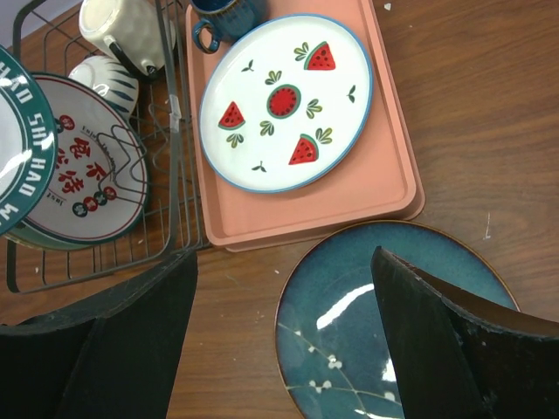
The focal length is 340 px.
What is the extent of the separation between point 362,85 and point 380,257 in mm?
250

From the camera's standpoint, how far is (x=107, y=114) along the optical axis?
427 mm

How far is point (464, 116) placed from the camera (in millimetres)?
326

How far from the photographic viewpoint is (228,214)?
0.40 metres

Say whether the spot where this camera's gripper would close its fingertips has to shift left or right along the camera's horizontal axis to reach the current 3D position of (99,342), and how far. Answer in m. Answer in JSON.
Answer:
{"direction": "left", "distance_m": 0.038}

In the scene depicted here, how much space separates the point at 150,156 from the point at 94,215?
5.13 inches

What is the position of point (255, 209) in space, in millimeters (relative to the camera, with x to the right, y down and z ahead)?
(-34, -7, 384)

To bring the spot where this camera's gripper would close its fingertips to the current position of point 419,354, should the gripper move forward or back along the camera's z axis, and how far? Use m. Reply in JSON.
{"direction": "back", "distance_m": 0.053}

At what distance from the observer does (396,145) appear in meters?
0.32

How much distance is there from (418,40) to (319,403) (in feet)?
1.24

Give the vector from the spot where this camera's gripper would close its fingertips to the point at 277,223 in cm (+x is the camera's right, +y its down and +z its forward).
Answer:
(-0.8, -0.9, 22.2)

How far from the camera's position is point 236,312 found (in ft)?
1.30

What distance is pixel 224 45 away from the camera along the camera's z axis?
427 mm

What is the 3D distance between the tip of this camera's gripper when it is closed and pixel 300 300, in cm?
20.6

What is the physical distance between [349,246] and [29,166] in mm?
294

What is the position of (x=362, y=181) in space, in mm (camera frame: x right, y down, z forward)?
(75, -33, 340)

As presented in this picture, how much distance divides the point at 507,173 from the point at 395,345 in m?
0.26

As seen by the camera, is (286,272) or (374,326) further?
(286,272)

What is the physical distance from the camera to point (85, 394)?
0.07 metres

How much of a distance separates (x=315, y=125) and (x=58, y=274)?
0.47 meters

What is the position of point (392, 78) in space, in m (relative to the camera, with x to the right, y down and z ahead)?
(0.109, -0.139, 0.349)

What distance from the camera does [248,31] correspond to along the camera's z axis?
40.3 cm

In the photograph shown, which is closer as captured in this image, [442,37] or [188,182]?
[442,37]

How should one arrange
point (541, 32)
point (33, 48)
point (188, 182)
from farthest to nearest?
point (33, 48) → point (188, 182) → point (541, 32)

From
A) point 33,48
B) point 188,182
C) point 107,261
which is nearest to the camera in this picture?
point 188,182

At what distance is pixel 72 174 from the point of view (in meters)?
0.38
